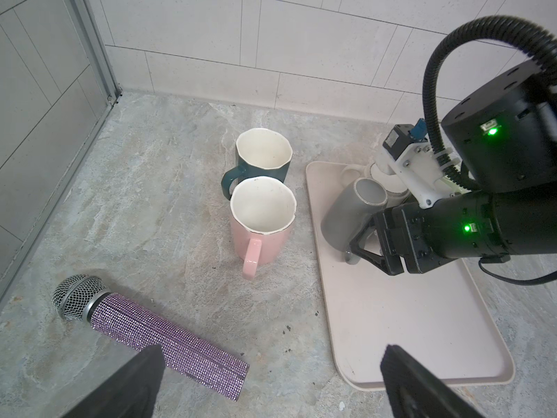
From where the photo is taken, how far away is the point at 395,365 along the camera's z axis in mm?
85

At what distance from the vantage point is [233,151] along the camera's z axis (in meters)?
0.497

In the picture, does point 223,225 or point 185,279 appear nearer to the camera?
point 185,279

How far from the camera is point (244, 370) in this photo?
250 millimetres

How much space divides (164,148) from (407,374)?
1.651 feet

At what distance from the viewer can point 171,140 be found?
482mm

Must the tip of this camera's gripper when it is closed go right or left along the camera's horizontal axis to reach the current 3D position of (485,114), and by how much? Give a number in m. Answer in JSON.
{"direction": "right", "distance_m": 0.131}

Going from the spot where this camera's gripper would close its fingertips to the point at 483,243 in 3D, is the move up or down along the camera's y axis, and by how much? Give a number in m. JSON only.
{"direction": "up", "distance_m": 0.029}

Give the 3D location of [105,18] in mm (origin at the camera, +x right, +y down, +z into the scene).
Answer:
(-352, -359, 486)

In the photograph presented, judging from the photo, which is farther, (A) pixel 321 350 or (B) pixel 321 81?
(B) pixel 321 81

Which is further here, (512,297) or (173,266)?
(512,297)

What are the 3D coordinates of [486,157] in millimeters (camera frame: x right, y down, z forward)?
(139, -31, 163)

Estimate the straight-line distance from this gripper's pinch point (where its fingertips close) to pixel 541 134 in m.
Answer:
0.191

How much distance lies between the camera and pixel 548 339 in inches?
14.87

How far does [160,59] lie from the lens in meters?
0.547

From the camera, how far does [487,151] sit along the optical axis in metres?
0.160

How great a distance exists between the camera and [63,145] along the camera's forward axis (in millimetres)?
445

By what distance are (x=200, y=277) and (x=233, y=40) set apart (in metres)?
0.482

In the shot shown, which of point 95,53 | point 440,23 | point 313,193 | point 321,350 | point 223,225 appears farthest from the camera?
point 440,23

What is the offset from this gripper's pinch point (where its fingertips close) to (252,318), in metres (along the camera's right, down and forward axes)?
(-0.033, 0.085, 0.222)

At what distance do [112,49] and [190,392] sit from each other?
2.121 feet

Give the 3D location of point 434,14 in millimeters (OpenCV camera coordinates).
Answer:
(329, -382, 529)

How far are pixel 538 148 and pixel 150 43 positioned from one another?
2.131ft

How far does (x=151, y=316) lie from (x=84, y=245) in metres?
0.166

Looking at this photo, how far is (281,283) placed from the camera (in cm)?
34.8

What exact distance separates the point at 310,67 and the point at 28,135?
0.563 metres

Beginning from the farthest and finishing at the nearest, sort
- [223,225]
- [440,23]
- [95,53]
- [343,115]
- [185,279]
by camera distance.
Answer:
1. [343,115]
2. [440,23]
3. [95,53]
4. [223,225]
5. [185,279]
